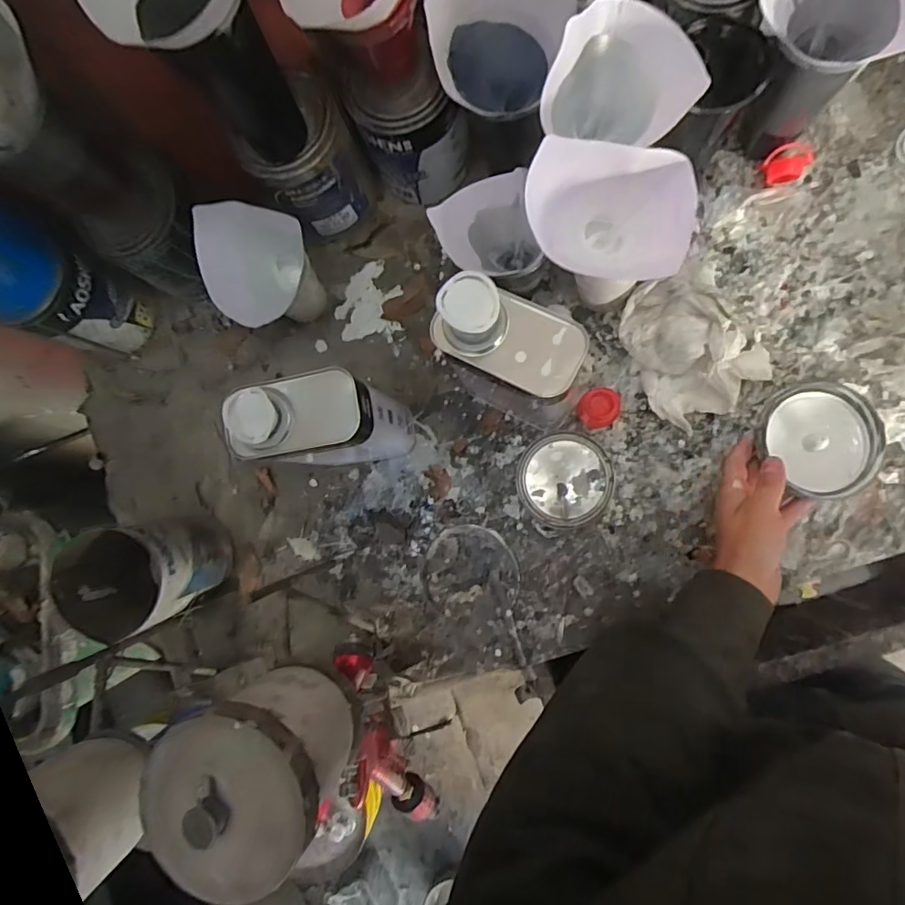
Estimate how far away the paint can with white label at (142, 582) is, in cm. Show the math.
Edge pixels: (56, 609), (230, 537)
Physical size ≈ 19.6 cm
Size in the image = √((230 - 56)² + (609 - 537)²) = 188 px
Focal length ≈ 520 px
Distance = focal length × physical size / size in the image = 520 × 19.6 / 188 = 54.2 cm
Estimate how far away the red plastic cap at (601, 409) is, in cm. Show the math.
Edge pixels: (575, 409), (621, 409)
Physical size ≈ 4.7 cm
Size in the image = 621 - 575 = 46 px
Distance = focal length × physical size / size in the image = 520 × 4.7 / 46 = 53.1 cm
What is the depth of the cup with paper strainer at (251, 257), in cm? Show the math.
Edge pixels: (200, 276), (317, 276)
Physical size ≈ 12.6 cm
Size in the image = 317 - 200 = 117 px
Distance = focal length × physical size / size in the image = 520 × 12.6 / 117 = 56.0 cm
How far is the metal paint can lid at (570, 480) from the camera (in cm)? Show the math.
Edge pixels: (515, 480), (614, 480)
Physical size ≈ 10.3 cm
Size in the image = 614 - 515 = 99 px
Distance = focal length × physical size / size in the image = 520 × 10.3 / 99 = 54.1 cm
